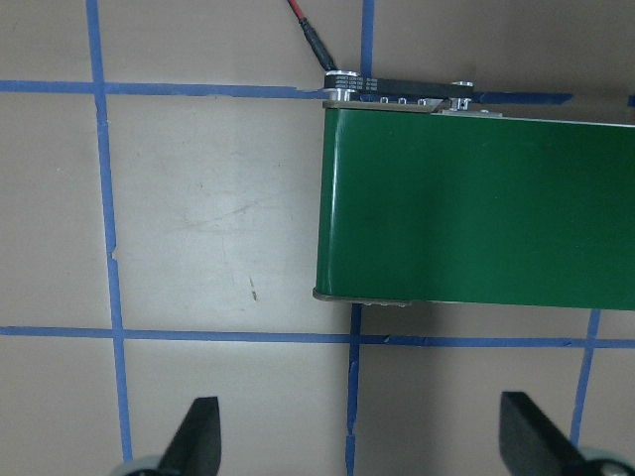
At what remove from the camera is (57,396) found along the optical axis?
0.485m

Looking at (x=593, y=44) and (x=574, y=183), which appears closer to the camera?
(x=574, y=183)

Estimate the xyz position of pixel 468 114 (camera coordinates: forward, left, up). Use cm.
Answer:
(35.0, -11.3, 9.5)

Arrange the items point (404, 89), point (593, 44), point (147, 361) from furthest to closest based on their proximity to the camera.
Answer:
point (147, 361)
point (593, 44)
point (404, 89)

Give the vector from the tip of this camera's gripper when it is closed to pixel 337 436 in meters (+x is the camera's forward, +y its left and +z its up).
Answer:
(0.336, -0.007, -0.155)

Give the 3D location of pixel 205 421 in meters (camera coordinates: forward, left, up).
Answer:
(0.131, 0.032, -0.052)

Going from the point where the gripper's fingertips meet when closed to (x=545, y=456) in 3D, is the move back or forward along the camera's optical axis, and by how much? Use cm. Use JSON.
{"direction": "back", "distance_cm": 4.6}

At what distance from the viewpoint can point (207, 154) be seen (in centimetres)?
42.6

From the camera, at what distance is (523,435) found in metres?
0.127

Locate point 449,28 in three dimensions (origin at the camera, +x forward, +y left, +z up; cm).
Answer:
(40.2, -11.3, 18.5)

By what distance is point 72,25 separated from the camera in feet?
1.311

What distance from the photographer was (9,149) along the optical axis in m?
0.425

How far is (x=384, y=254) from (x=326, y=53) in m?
0.183

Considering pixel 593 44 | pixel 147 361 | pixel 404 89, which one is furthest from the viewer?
pixel 147 361

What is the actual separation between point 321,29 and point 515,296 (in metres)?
0.281

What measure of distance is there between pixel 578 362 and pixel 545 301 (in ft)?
0.470

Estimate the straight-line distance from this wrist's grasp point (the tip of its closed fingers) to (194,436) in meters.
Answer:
0.060

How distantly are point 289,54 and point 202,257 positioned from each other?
20.6 centimetres

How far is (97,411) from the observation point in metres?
0.489

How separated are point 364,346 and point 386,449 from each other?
4.93 inches

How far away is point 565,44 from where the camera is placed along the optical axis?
405 millimetres

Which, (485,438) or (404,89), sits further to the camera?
(485,438)

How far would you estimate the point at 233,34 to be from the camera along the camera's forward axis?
0.402m

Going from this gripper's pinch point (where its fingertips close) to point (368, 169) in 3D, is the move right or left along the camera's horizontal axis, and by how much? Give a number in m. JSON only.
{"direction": "right", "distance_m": 0.025}

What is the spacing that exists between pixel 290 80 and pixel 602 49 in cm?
27.9

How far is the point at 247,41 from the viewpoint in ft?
1.323

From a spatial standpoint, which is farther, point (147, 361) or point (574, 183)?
point (147, 361)
